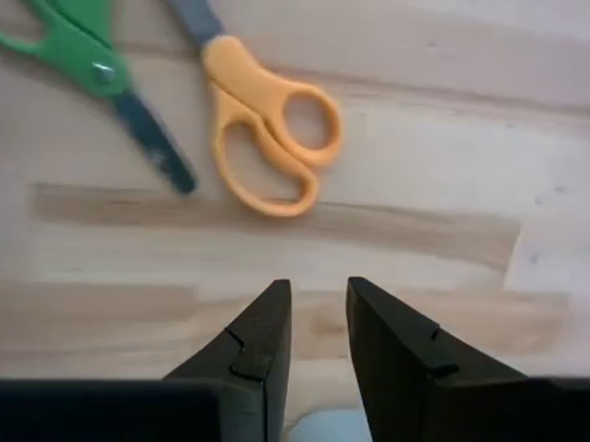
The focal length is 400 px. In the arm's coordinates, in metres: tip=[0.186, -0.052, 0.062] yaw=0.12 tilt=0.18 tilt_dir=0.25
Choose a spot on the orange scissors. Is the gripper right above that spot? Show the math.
Orange scissors: at (267, 123)
Spot straight below the gripper: (278, 219)
Gap right in the image ≈ -0.004 m
Gap up in the image ≈ 0.041 m
Image right, in the arm's axes = (cos(yaw), sin(yaw)) = (cos(0.12), sin(0.12)) = (0.993, 0.120)
Image up, in the arm's axes = (-sin(yaw), cos(yaw)) = (-0.120, 0.993)
Move = gap right · image right + gap up · image up = -0.004 · (0.993, 0.120) + 0.041 · (-0.120, 0.993) = (-0.009, 0.040) m
Target = tip + move = (0.186, -0.052) + (-0.009, 0.040) = (0.177, -0.012) m
Length of the move = √((-0.009)² + 0.040²) = 0.041 m
Lined up (within 0.02 m)? 0.041 ≥ 0.02, so no
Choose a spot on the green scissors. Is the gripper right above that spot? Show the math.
Green scissors: at (82, 62)
Spot straight below the gripper: (278, 219)
Gap right in the image ≈ -0.071 m
Gap up in the image ≈ 0.064 m
Image right, in the arm's axes = (cos(yaw), sin(yaw)) = (cos(0.12), sin(0.12)) = (0.993, 0.120)
Image up, in the arm's axes = (-sin(yaw), cos(yaw)) = (-0.120, 0.993)
Move = gap right · image right + gap up · image up = -0.071 · (0.993, 0.120) + 0.064 · (-0.120, 0.993) = (-0.078, 0.055) m
Target = tip + move = (0.186, -0.052) + (-0.078, 0.055) = (0.108, 0.003) m
Length of the move = √((-0.078)² + 0.055²) = 0.095 m
Lined up (within 0.02 m)? 0.095 ≥ 0.02, so no
